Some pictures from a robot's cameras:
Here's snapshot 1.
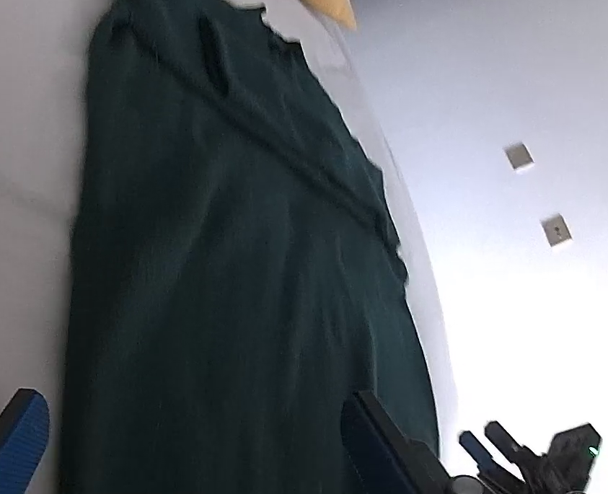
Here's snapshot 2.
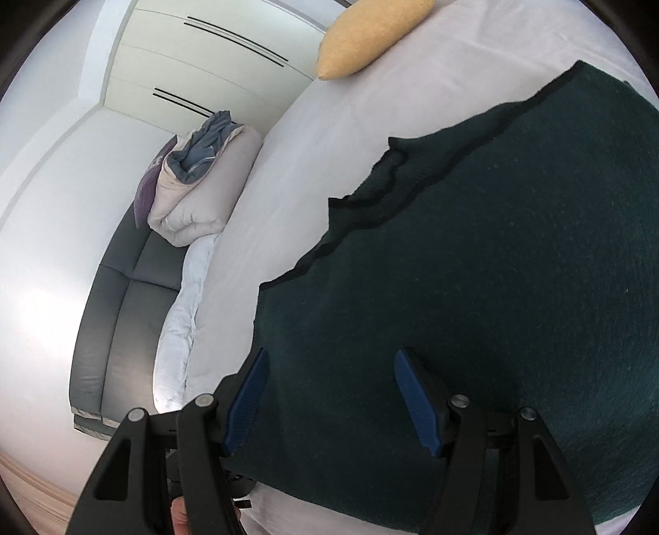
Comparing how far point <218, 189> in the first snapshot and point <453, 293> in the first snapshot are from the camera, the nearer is point <218, 189> in the first snapshot.
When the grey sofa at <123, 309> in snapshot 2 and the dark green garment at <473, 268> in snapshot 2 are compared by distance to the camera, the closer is the dark green garment.
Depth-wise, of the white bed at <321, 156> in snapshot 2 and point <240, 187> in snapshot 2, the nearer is the white bed at <321, 156> in snapshot 2.
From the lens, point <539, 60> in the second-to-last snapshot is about two hundred two centimetres away.
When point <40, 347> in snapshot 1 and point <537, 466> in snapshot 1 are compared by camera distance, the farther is point <537, 466> in snapshot 1.
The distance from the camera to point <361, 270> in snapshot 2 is nineteen centimetres.
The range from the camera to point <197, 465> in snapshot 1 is twenty-one centimetres.
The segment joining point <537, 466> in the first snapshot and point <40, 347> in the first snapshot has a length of forty-nine centimetres.
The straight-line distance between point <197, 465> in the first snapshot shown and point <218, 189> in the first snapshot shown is twenty centimetres.
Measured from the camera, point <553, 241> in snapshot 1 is one hundred seventy-eight centimetres away.
